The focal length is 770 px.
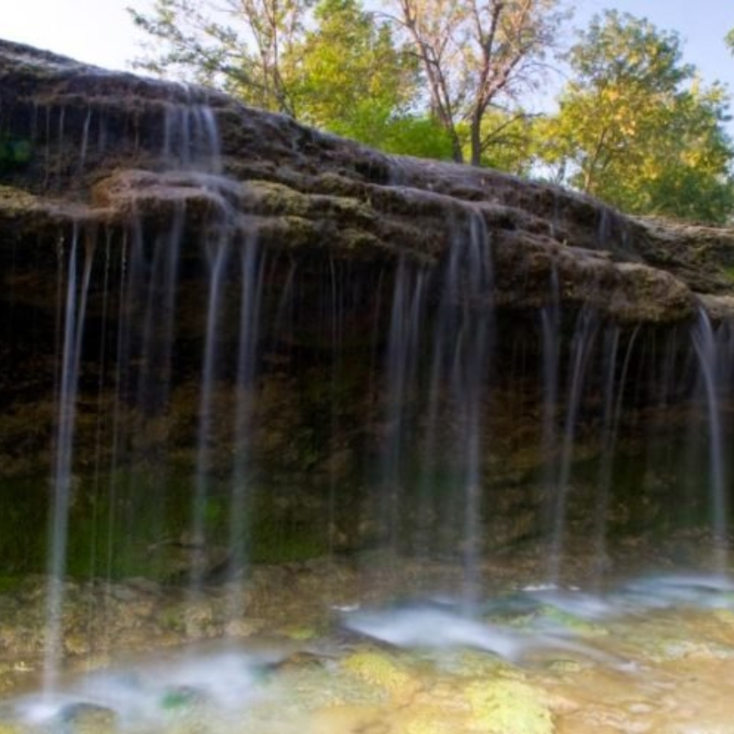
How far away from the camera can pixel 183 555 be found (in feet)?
18.5

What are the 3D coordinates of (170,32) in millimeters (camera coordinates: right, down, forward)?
(-5504, -9395, 21641)

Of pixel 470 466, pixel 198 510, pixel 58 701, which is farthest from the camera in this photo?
pixel 470 466

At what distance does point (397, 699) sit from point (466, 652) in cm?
89

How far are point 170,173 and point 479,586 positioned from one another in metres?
4.03

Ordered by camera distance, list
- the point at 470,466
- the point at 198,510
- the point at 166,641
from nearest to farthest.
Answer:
the point at 166,641, the point at 198,510, the point at 470,466

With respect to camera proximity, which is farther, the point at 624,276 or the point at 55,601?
the point at 624,276

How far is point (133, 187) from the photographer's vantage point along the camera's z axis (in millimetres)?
4785

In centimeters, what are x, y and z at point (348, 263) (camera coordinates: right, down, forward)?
(-13, -73, 539)

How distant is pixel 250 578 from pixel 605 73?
2103 cm

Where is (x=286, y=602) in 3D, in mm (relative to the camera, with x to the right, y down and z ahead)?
(-581, 1702, 5578)

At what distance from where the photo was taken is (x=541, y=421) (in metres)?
7.10

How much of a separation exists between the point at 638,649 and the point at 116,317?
406 centimetres

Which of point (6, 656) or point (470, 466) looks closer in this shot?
point (6, 656)

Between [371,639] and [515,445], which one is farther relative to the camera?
[515,445]

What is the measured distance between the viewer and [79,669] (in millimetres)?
4305

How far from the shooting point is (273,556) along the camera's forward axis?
6.00 metres

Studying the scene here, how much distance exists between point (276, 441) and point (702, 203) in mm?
19570

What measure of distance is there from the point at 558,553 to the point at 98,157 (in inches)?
203

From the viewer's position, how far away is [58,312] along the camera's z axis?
4.99 metres

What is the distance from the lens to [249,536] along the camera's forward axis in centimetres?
593

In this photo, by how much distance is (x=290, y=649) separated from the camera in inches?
186

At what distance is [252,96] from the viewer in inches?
842
